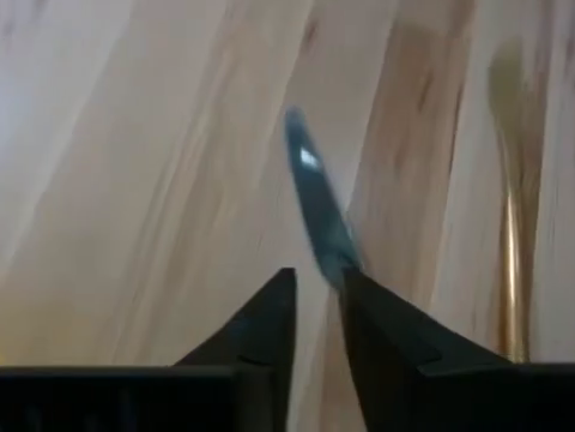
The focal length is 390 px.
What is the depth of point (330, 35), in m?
0.21
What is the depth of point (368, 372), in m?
0.08
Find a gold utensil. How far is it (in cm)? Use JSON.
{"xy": [513, 240], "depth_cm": 18.0}
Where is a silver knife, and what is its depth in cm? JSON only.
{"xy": [313, 204], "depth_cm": 17.9}
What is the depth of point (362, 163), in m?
0.19
